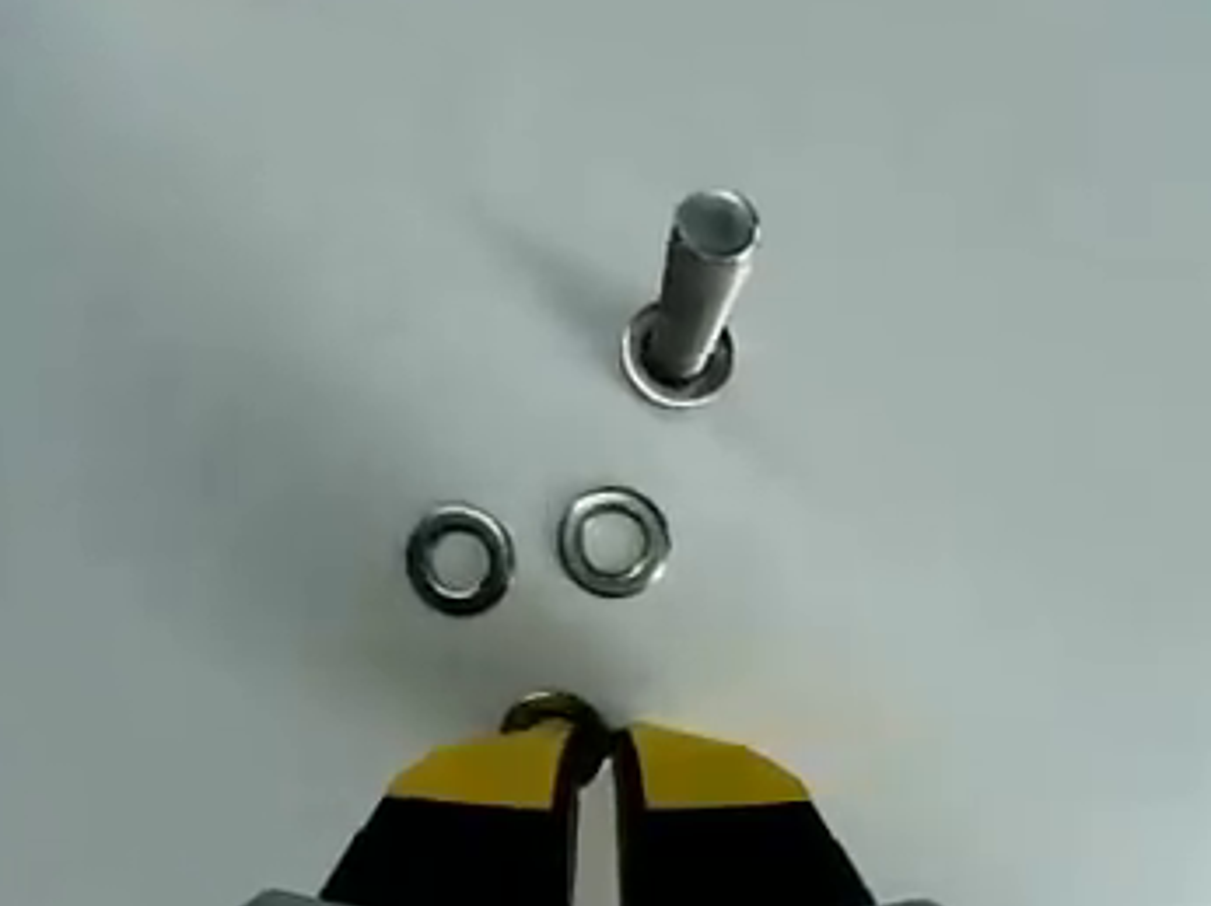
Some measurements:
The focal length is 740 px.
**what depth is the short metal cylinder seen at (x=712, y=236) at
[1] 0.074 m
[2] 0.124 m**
1

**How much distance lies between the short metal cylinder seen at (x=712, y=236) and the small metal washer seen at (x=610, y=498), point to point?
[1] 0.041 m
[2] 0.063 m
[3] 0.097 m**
2

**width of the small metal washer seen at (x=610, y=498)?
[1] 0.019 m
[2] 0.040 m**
1

